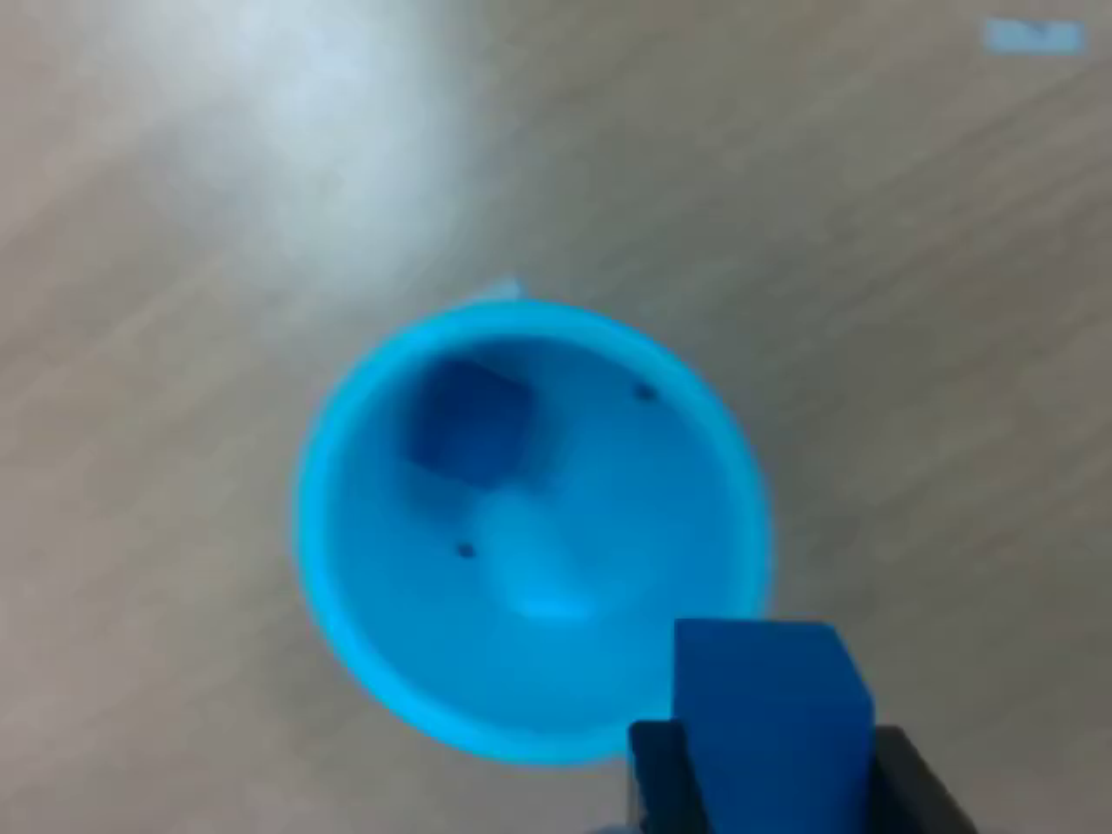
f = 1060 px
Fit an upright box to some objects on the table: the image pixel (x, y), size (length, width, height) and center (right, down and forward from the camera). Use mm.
blue bowl: [529, 612], [96, 93, 76], [-5, 19, 259] mm

